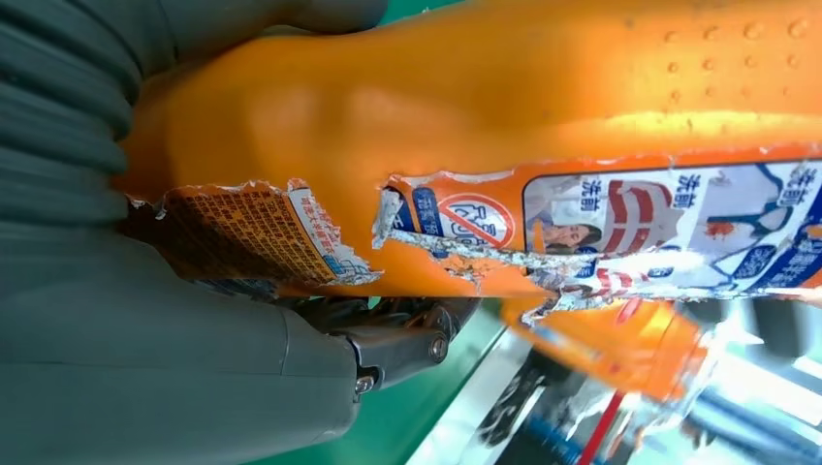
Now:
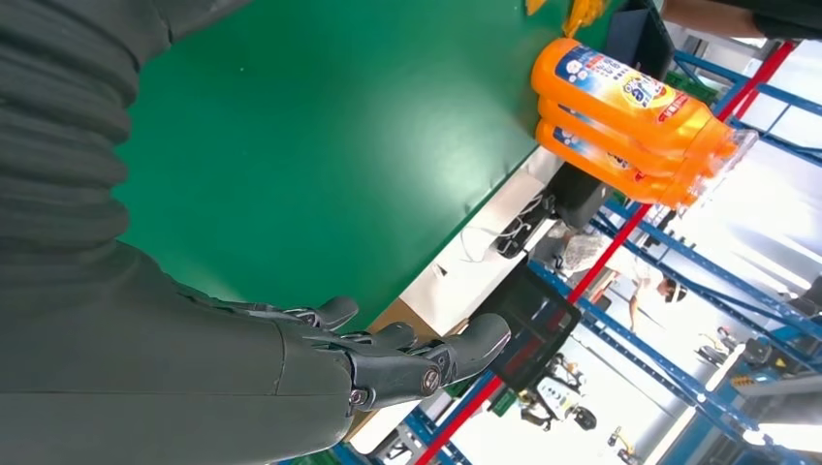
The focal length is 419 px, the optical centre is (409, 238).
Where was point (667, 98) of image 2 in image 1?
[624, 292]
